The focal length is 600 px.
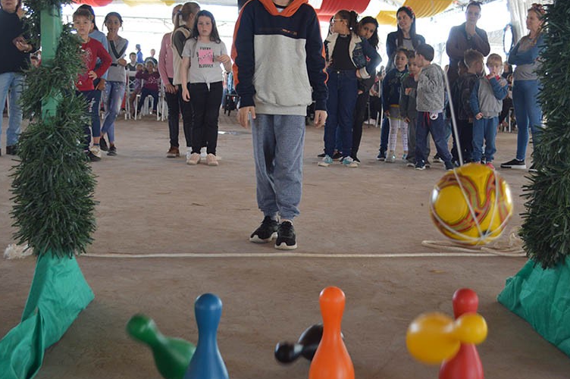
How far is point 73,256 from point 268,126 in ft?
4.64

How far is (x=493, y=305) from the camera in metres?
2.51

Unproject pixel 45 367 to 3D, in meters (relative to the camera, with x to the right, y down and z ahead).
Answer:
(-0.75, 0.55, 1.92)

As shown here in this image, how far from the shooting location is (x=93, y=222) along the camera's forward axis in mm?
2363

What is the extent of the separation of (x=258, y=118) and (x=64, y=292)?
151 centimetres

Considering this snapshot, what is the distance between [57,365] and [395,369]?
1.07m

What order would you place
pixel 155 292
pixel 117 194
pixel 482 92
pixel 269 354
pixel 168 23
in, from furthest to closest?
pixel 168 23 → pixel 482 92 → pixel 117 194 → pixel 155 292 → pixel 269 354

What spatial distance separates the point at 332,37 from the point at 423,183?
202 centimetres

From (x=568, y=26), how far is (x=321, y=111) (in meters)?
1.53

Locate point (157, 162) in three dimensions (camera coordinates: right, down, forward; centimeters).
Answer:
(-143, -30, 679)

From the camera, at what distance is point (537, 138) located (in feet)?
7.25

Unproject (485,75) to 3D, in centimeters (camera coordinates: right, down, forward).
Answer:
(224, -127, 652)

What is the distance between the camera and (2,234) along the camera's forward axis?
348 cm

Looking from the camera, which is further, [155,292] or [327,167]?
[327,167]

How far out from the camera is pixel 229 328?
7.26 ft

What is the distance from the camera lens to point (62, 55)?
2.17 m

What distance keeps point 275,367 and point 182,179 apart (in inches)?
153

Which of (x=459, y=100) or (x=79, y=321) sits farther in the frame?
(x=459, y=100)

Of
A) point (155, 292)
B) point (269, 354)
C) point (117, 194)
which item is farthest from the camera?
point (117, 194)

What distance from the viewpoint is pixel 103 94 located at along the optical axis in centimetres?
729

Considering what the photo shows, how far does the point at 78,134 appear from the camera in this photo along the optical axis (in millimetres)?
2221

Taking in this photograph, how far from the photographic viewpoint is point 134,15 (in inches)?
1237

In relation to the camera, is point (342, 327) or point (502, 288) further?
point (502, 288)
